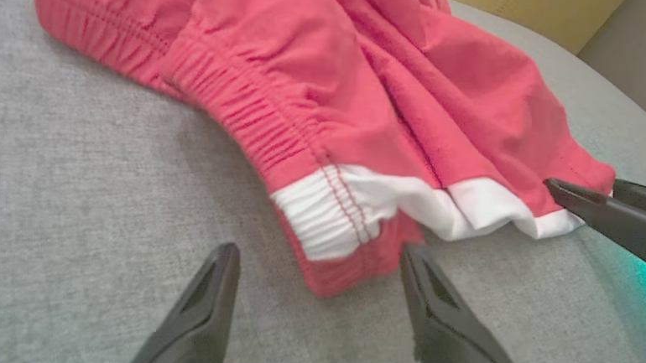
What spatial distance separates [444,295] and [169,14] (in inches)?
5.14

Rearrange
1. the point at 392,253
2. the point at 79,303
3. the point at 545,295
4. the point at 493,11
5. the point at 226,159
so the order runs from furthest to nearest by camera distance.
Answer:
the point at 493,11 → the point at 545,295 → the point at 226,159 → the point at 392,253 → the point at 79,303

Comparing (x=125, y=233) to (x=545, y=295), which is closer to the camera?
(x=125, y=233)

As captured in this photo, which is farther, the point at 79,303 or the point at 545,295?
the point at 545,295

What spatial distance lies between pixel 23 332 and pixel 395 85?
152mm

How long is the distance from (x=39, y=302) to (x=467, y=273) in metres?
0.138

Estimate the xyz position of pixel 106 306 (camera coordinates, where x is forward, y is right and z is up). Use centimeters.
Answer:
(9.5, -5.2, -3.0)

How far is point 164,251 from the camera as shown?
0.360 ft

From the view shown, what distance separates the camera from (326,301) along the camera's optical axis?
4.79 inches

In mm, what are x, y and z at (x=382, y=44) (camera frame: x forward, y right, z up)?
(192, 27, 62)

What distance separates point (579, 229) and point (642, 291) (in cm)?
4.5

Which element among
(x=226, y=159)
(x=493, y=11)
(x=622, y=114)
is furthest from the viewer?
(x=493, y=11)

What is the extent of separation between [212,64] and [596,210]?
0.606 feet

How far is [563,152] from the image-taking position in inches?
9.02

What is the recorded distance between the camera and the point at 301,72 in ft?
0.397

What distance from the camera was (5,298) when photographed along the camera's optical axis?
0.285 ft

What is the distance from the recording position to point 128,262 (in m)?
0.104

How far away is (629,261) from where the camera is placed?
8.57 inches

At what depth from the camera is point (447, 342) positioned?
77 mm

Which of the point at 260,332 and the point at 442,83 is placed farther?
the point at 442,83

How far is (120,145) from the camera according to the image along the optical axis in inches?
4.96

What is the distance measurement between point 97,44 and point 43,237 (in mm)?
74

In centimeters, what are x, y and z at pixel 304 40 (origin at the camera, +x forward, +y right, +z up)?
(12.5, -0.6, 4.1)
